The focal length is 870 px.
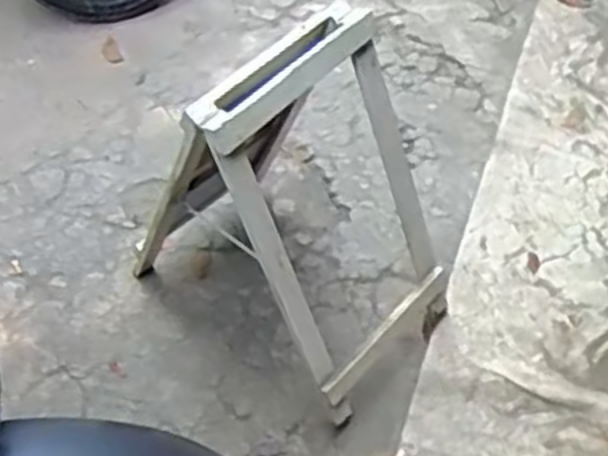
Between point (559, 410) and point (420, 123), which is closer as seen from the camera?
point (559, 410)

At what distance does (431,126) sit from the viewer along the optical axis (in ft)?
6.267

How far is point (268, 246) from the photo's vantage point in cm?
124.6

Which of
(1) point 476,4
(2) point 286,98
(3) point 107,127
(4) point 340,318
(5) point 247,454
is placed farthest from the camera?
(1) point 476,4

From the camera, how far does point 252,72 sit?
3.930 ft

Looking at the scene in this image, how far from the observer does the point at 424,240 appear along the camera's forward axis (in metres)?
1.528

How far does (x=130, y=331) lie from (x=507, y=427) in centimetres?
70.1

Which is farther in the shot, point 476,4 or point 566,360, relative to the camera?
point 476,4

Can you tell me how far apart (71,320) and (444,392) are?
2.294 feet

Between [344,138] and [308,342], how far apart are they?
663 mm

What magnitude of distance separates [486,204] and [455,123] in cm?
23.0

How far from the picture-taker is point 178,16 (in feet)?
6.900

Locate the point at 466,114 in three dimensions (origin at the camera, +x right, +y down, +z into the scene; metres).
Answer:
(0.360, -0.254, 1.933)

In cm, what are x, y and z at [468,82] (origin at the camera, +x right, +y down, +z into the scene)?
(37.7, -33.5, 199.0)

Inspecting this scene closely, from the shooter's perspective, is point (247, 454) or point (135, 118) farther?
point (135, 118)

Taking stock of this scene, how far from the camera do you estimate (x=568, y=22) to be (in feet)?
6.878

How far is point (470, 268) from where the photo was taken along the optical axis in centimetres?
169.6

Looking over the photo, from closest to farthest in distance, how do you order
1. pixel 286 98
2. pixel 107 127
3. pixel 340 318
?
pixel 286 98
pixel 340 318
pixel 107 127

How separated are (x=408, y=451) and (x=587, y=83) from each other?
0.993 m

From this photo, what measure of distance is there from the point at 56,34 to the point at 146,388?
3.187 ft

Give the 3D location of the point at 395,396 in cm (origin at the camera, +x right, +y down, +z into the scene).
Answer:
(16.1, 29.7, 153.8)

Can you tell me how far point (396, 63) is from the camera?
2030 mm

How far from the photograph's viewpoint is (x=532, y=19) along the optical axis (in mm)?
2074
